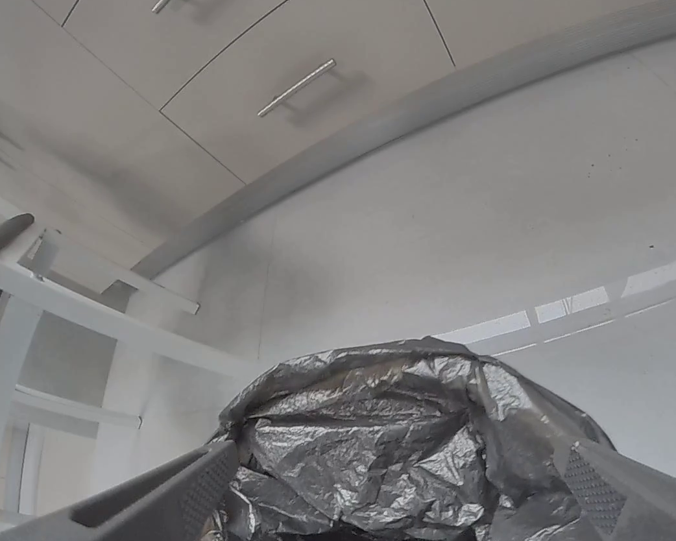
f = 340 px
- How far does the camera sit from the surface at column 480, row 265?
- I'd say 41.5 cm.
- How far does the camera sit from the surface at column 155, row 107?
- I'd say 52.5 cm.
- How far does the camera sit from the surface at column 250, row 359?
- I'd say 60.2 cm.
- How far does the camera sit from the surface at column 222, row 392?
- I'd say 61.1 cm.
- How far does the camera sit from the surface at column 638, row 146?
- I'd say 33.7 cm.
- How far does the camera sit from the surface at column 244, row 488?
- I'd say 16.1 cm.
- What is the depth value of the surface at column 309, row 499?
- The depth is 14.3 cm.
